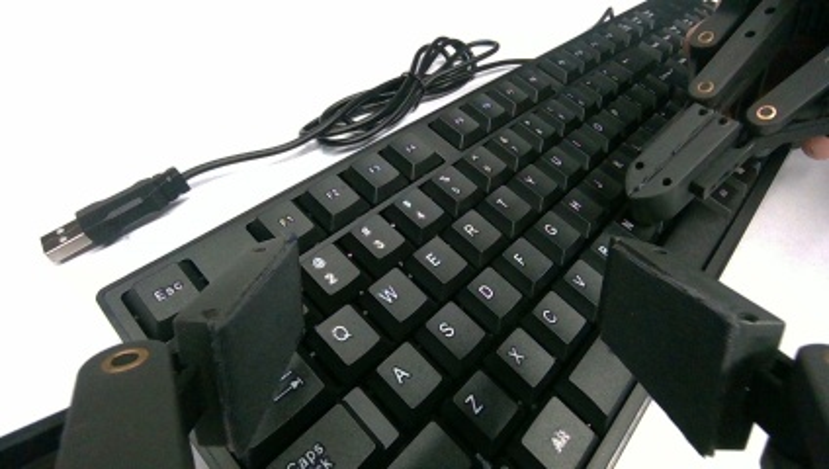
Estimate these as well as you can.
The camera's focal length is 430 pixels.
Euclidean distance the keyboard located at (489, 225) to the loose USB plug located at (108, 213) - 12.7 cm
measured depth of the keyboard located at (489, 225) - 14.8 cm
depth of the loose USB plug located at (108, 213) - 13.8 cm
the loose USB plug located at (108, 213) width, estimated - 1.3 cm
